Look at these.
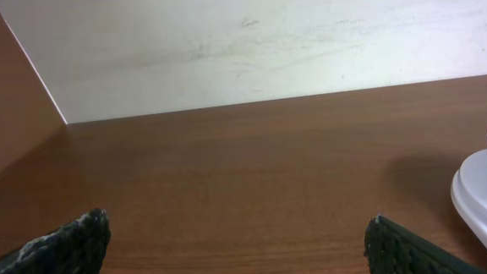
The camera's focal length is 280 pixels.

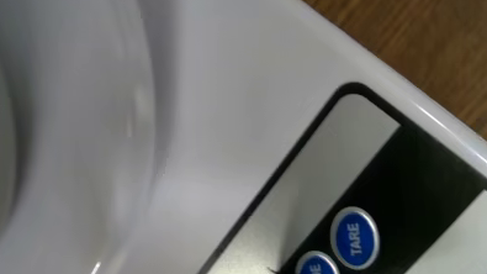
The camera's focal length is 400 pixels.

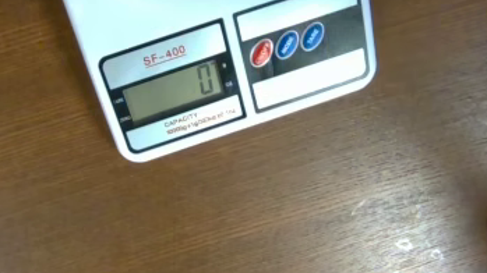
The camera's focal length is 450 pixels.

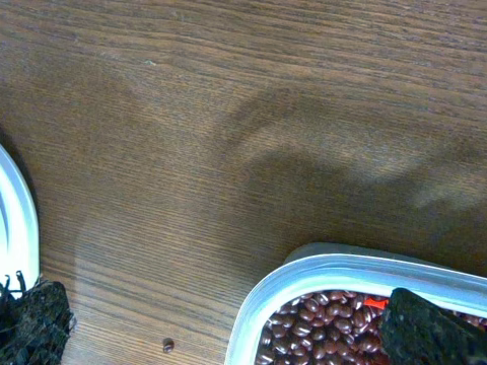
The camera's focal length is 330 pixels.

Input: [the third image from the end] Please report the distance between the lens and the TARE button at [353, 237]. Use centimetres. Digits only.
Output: 8.9
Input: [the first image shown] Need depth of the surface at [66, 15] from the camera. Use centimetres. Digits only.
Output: 57.9
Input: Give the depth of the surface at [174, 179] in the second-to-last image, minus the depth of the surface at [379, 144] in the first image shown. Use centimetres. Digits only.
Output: -13.8
